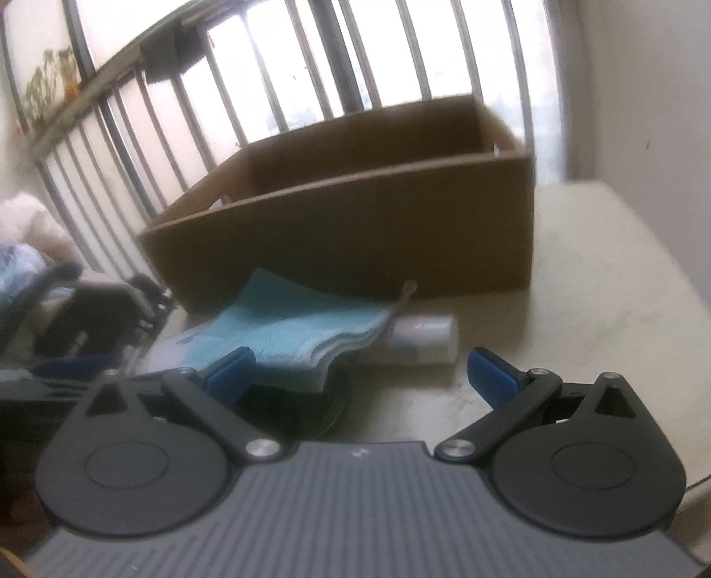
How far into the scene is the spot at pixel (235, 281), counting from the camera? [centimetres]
32.2 centimetres
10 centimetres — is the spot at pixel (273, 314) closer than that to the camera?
no
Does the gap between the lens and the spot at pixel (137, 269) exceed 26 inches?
yes
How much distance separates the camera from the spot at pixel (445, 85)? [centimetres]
71.8 centimetres
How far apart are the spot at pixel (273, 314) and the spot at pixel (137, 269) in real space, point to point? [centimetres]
131.2 centimetres
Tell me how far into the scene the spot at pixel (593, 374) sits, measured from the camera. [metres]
0.179 metres
